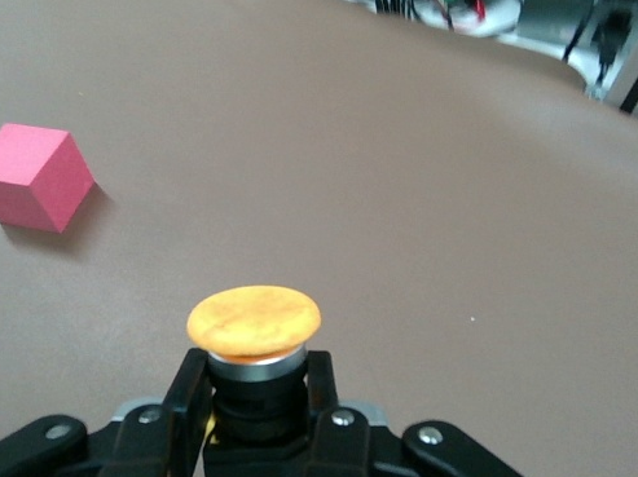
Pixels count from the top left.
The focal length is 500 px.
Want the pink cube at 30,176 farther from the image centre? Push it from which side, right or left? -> right
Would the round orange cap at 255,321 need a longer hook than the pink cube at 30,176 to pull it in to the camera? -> no
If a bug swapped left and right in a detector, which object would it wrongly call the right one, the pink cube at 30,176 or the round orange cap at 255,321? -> the pink cube
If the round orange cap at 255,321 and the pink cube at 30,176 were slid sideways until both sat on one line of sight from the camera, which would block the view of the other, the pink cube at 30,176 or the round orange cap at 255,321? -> the round orange cap
